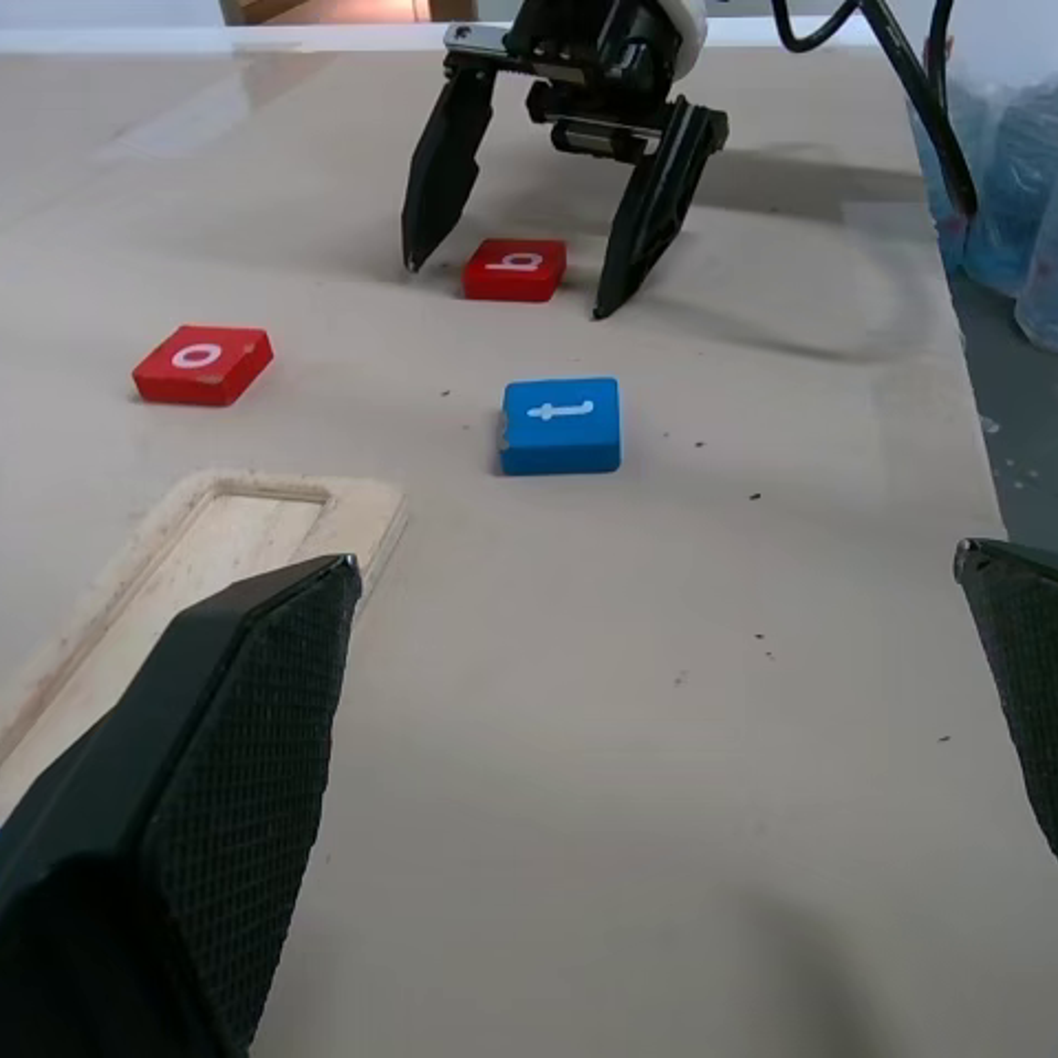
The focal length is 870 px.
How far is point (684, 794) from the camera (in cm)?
15.1
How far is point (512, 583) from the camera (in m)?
0.193
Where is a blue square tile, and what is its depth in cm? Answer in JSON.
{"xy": [563, 428], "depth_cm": 22.4}
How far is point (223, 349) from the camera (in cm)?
26.4
